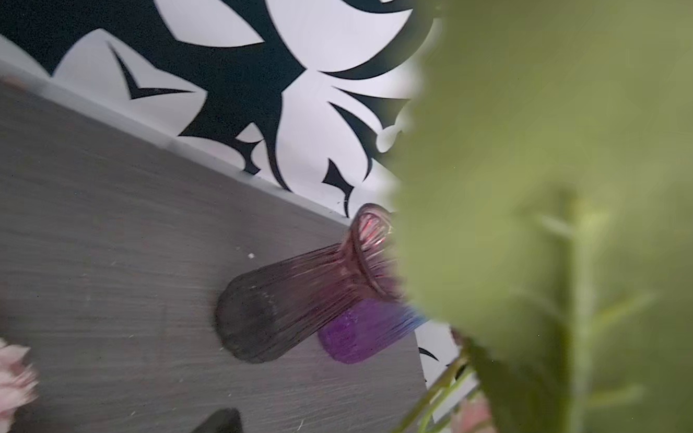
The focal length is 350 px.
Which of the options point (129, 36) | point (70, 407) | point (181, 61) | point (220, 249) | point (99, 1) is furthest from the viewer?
point (220, 249)

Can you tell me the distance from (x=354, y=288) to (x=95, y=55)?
0.348 metres

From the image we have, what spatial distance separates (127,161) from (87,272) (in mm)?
128

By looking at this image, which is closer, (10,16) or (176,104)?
(10,16)

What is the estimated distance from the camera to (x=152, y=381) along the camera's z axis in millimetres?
354

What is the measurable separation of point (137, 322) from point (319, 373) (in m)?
0.237

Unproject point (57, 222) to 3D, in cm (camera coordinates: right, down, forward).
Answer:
(-25.1, 0.6, 35.9)

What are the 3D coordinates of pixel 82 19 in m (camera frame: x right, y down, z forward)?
(-0.243, -0.172, 0.384)

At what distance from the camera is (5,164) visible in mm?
352

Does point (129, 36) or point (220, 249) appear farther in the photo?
point (220, 249)

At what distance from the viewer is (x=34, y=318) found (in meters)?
0.318

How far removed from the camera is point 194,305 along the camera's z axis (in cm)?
41.3

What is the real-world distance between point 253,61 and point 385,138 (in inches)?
8.89

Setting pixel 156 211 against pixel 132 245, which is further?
pixel 156 211

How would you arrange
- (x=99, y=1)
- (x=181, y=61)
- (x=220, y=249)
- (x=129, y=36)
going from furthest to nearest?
(x=220, y=249) > (x=181, y=61) > (x=129, y=36) > (x=99, y=1)

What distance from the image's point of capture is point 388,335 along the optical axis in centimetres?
48.5

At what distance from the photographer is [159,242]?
16.46 inches

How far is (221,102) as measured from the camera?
1.570 ft

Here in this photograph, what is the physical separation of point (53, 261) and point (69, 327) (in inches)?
2.15

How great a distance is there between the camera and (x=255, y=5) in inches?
15.26

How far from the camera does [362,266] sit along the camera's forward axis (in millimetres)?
306

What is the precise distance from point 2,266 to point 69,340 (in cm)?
7.1

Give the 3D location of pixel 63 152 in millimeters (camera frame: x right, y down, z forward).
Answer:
(-264, -55, 389)
